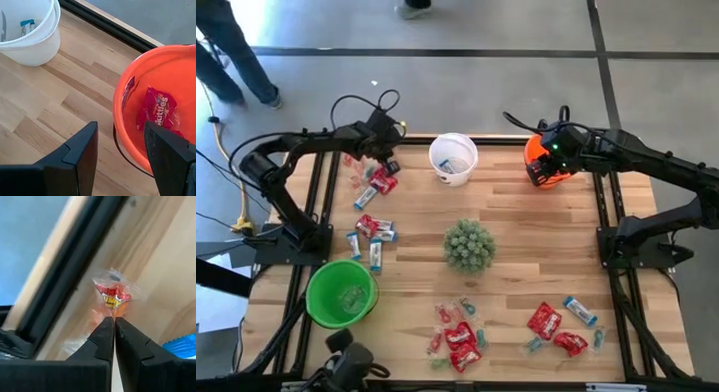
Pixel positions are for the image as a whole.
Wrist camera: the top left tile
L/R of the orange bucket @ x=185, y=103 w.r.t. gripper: Right
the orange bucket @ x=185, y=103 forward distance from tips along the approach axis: 19.5 centimetres
